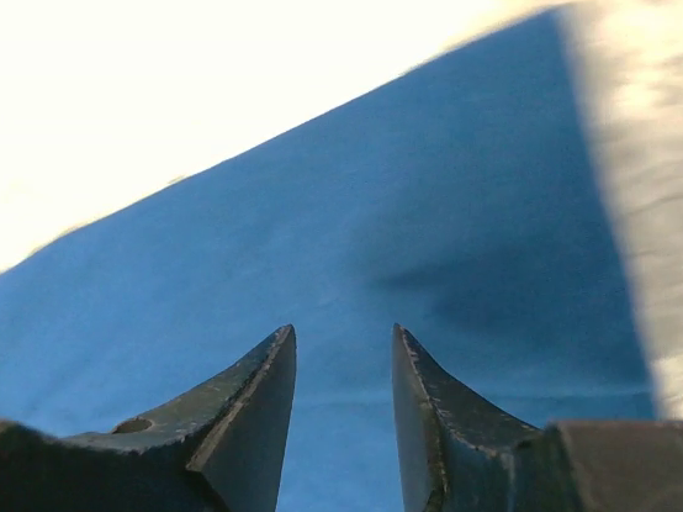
<question>Left of the end effector or right of it, where's the blue cloth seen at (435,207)?</question>
<answer>right</answer>
